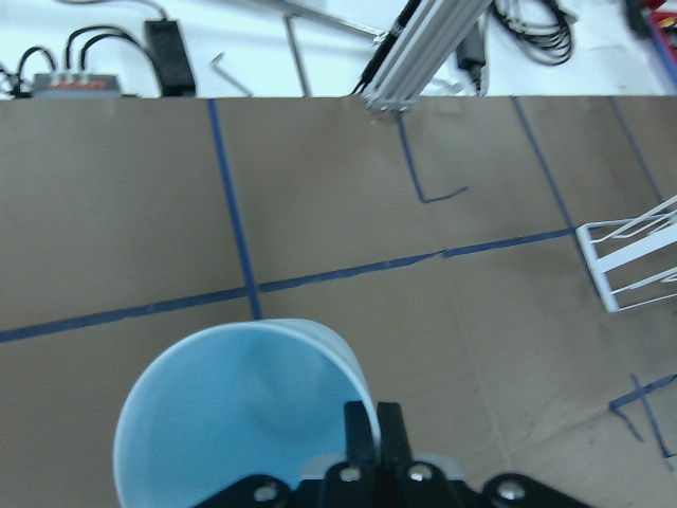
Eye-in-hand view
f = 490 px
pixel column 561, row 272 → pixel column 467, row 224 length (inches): 6.8
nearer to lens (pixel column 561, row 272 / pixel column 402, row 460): pixel column 402, row 460
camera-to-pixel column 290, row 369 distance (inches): 8.4
